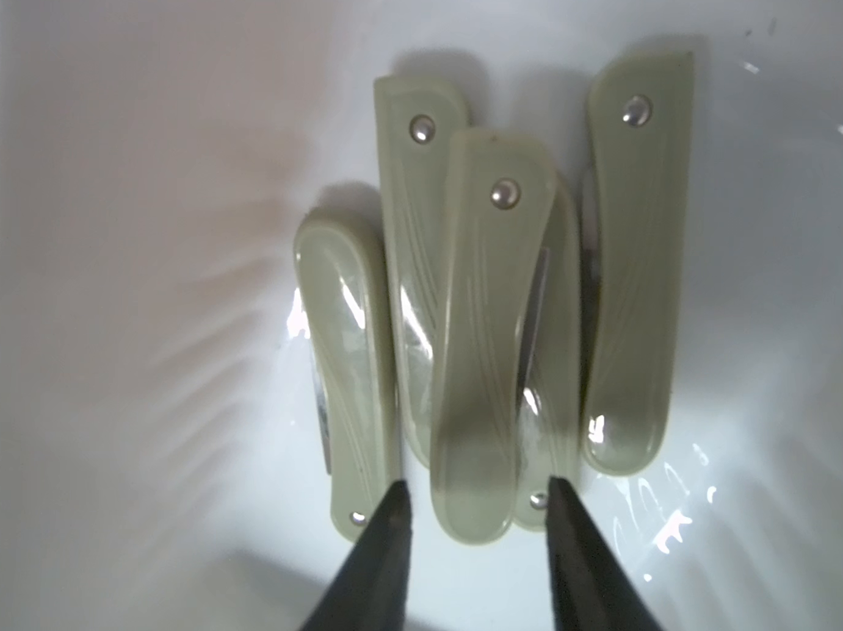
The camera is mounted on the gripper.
end-effector offset to the green fruit knives @ [493, 317] (inches; positive means right and down and forward):
(+0.1, -1.4, +0.7)
